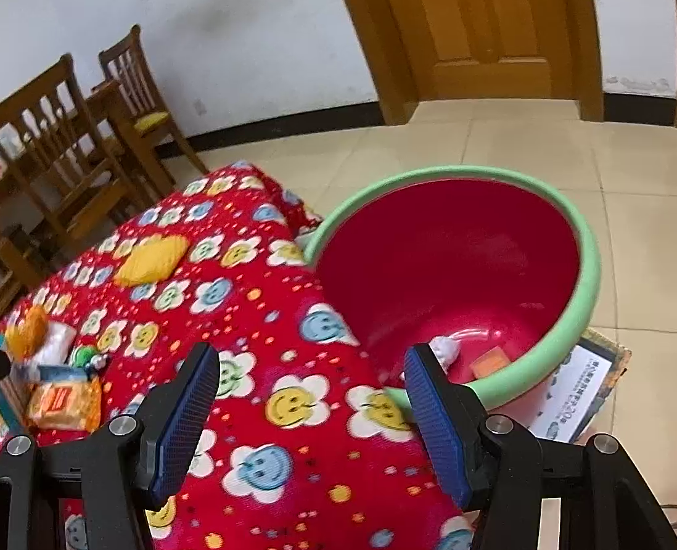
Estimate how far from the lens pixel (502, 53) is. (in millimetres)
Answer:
Roughly 1342 millimetres from the viewpoint.
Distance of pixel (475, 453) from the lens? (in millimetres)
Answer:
Estimated at 71 millimetres.
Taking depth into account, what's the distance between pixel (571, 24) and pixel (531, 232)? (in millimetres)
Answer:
Roughly 1398 millimetres.
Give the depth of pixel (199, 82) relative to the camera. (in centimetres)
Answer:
Maybe 184 centimetres.
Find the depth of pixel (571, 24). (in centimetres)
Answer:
Maybe 104 centimetres.
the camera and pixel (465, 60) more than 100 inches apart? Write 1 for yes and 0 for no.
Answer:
0
